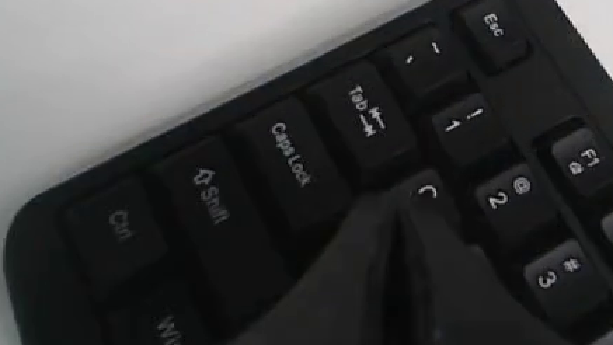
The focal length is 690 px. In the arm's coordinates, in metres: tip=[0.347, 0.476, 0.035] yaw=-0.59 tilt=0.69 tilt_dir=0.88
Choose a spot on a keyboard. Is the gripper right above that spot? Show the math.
Keyboard: at (473, 104)
Where the gripper would land: (373, 293)
Error right in the picture ≈ 0.020 m
Error up in the picture ≈ 0.041 m
Picture right, in the arm's axes = (cos(yaw), sin(yaw)) = (cos(-0.59), sin(-0.59)) = (0.831, -0.556)
Picture up, in the arm's axes = (-sin(yaw), cos(yaw)) = (0.556, 0.831)
Move = error right × picture right + error up × picture up = 0.020 × (0.831, -0.556) + 0.041 × (0.556, 0.831) = (0.039, 0.023) m
Goal = tip + move = (0.347, 0.476) + (0.039, 0.023) = (0.386, 0.499) m
Length of the move = √(0.039² + 0.023²) = 0.045 m
Lined up (within 0.02 m)? 0.045 ≥ 0.02, so no
